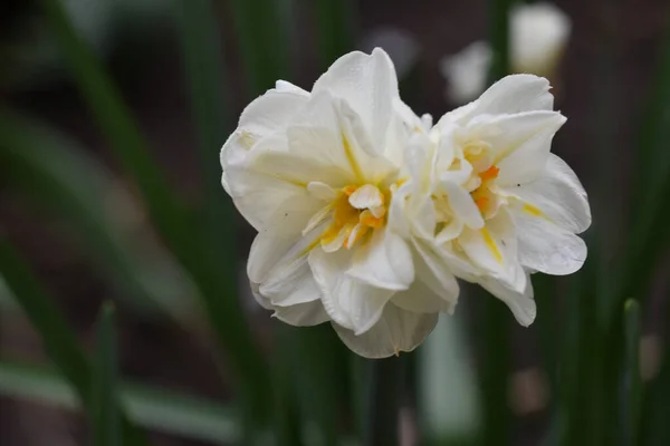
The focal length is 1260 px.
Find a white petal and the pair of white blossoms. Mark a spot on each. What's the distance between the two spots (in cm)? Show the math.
White petal: pixel (335, 142), depth ≈ 25.1 cm
Pair of white blossoms: pixel (399, 203), depth ≈ 24.2 cm
Difference in the image plane ≈ 1.7 cm
Depth difference = 25.1 - 24.2 = 0.9 cm
Distance = √(difference in the image plane² + depth difference²) = √(1.7² + 0.9²) = 1.9 cm
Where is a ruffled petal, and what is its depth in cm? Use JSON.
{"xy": [390, 333], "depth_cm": 25.5}
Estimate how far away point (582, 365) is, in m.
0.348
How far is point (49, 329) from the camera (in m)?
0.377
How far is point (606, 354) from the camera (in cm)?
38.3
